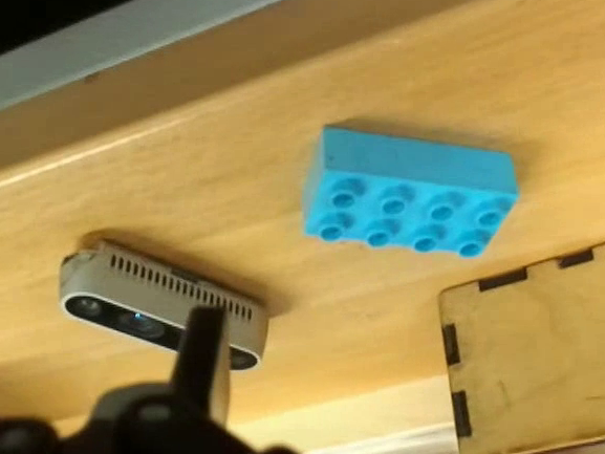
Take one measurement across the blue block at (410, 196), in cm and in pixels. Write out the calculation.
Physical span ≈ 3.6 cm
Opposite edges: (403, 247), (419, 139)
Apparent span = √((419 − 403)² + (247 − 139)²) = 109 px
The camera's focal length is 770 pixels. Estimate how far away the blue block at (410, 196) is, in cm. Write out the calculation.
Distance = focal length × physical span / apparent span = 770 × 3.6 / 109 = 25.4 cm
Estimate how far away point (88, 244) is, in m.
0.289
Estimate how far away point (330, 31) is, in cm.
22.9
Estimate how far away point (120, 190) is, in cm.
26.6
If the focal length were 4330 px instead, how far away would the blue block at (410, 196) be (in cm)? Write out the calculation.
Distance = focal length × physical span / apparent span = 4330 × 3.6 / 109 = 143.0 cm
